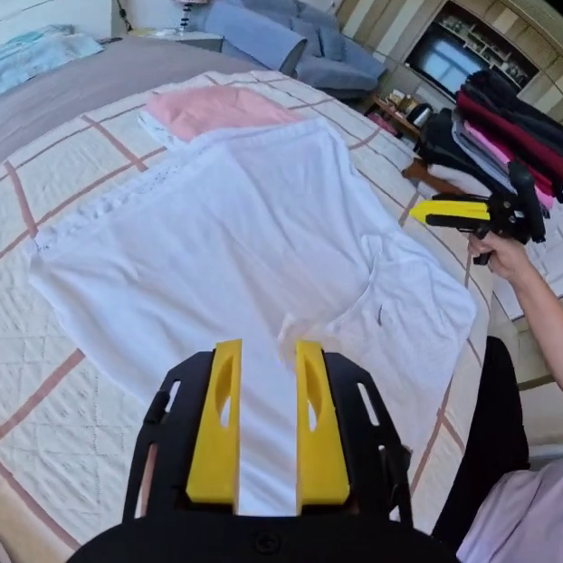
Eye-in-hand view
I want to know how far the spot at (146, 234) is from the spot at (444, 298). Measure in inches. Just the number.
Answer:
21.0
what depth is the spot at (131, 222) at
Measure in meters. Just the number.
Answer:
0.333
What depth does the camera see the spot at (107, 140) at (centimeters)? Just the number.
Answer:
42.3
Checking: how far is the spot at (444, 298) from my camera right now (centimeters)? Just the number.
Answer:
45.5
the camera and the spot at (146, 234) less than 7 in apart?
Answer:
no
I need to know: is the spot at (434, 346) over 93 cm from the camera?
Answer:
no
